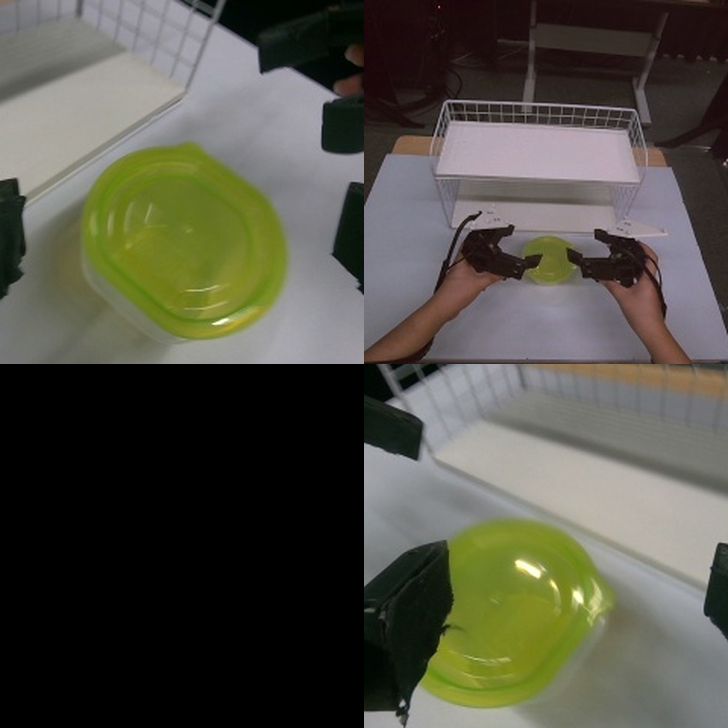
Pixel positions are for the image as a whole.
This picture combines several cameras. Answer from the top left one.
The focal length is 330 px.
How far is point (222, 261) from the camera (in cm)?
16.1
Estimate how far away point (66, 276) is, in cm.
19.5
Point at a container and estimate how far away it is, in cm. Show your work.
Position in the image: (184, 240)
Endpoints: (95, 182), (268, 312)
Size in pixels = sqrt((268 - 95)**2 + (312 - 182)**2) = 216 px
Real size ~ 10.0 cm
Depth = focal length * real size / size in pixels = 330 * 10.0 / 216 = 15.3 cm
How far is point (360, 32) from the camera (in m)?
0.172
